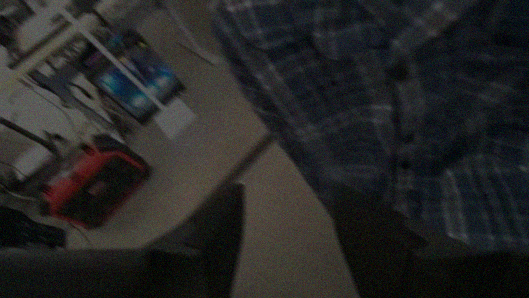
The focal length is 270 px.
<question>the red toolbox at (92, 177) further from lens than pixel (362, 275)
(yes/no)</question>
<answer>Yes</answer>
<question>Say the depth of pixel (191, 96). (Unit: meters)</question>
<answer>2.03m</answer>
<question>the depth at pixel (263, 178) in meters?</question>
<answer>1.45m</answer>
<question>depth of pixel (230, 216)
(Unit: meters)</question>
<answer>0.08m</answer>
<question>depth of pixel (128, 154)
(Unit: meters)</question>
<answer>1.59m</answer>
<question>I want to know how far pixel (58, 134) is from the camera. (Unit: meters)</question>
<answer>2.25m</answer>
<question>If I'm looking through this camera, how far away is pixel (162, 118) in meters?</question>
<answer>2.01m</answer>
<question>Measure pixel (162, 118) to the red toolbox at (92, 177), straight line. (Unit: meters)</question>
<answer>0.69m</answer>
